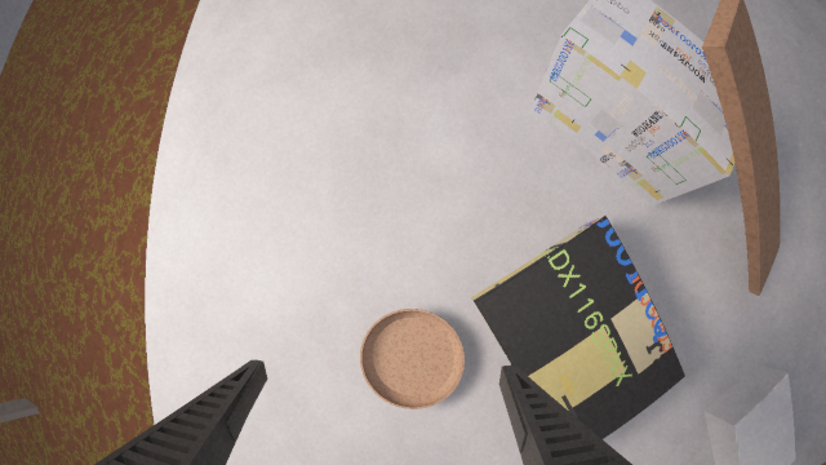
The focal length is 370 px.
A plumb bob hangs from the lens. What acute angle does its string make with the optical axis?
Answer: 9°
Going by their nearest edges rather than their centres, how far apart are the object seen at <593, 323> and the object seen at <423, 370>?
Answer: 1.6 cm
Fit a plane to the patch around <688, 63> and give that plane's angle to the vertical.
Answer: 90°
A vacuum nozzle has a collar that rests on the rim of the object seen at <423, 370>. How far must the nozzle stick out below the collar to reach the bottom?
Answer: 0.7 cm
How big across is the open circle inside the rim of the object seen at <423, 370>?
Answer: 5.4 cm
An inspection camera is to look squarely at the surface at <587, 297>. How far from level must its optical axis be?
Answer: 90°
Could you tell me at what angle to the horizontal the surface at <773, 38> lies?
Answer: 0°
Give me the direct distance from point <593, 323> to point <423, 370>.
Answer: 9.2 cm
